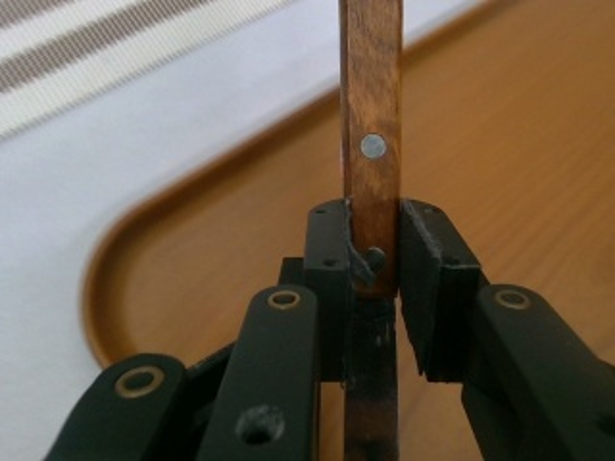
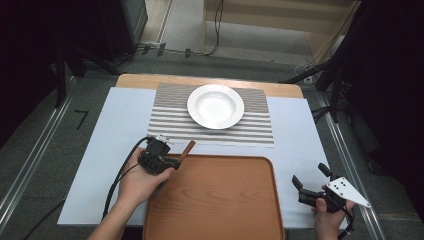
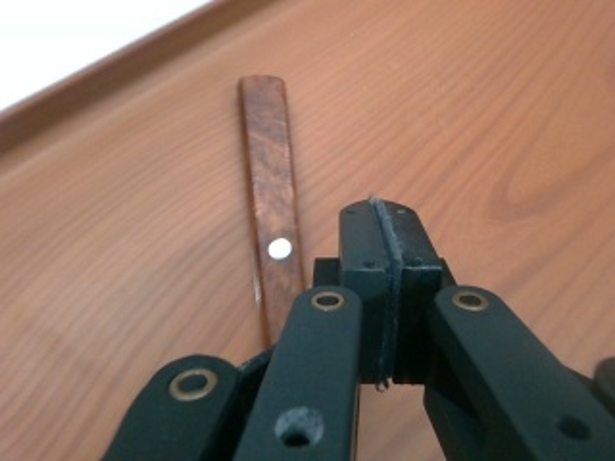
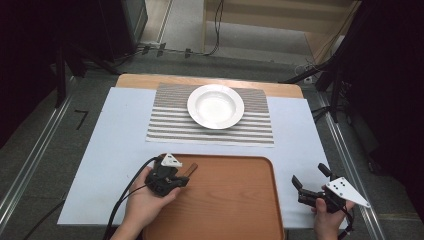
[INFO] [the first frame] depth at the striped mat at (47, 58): 15.2cm.
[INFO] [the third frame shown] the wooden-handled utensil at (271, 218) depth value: 13.4cm.
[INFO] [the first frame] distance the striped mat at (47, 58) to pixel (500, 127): 17.7cm.
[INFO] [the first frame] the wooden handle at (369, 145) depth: 9.8cm.
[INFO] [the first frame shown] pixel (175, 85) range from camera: 15.8cm.
